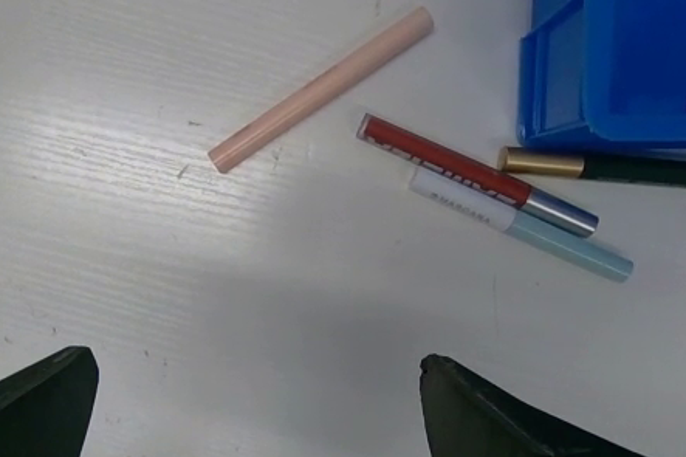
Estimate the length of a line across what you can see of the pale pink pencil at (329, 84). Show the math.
Real size ~ 13.1 cm
Opposite edges: (215, 163), (431, 15)
Size in pixels = sqrt((431 - 215)**2 + (163 - 15)**2) = 262 px
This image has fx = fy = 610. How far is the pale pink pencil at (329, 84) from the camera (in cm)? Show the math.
Distance from the camera = focal length * real size / size in pixels = 610 * 13.1 / 262 = 30.5 cm
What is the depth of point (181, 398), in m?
0.33
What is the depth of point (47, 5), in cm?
30.6
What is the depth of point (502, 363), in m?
0.33
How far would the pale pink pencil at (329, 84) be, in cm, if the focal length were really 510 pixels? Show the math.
Distance from the camera = focal length * real size / size in pixels = 510 * 13.1 / 262 = 25.5 cm
